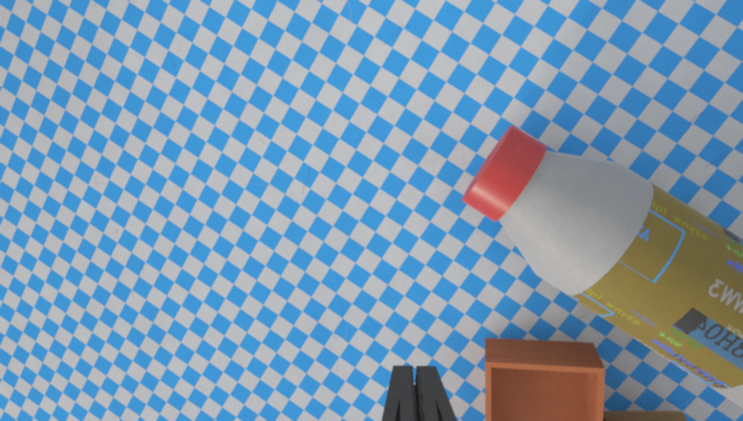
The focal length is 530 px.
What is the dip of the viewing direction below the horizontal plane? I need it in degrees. 74
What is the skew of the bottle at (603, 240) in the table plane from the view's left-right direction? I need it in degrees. 31
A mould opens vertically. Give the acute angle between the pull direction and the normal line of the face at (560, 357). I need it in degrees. 90
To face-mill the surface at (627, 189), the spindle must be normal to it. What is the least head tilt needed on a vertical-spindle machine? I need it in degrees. 49
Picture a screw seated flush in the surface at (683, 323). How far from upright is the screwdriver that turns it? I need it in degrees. 18
